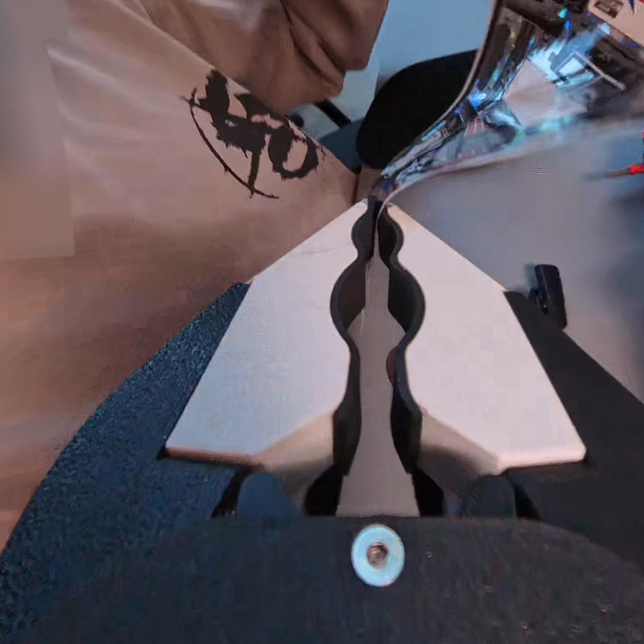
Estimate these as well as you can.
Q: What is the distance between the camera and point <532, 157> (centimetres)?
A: I'd estimate 31.0 centimeters.
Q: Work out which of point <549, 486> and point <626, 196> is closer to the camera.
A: Point <549, 486> is nearer.
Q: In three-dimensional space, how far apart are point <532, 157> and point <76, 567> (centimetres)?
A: Estimated: 35.1 centimeters.
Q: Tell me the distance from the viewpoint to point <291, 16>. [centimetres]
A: The camera is 36.4 centimeters from point <291, 16>.
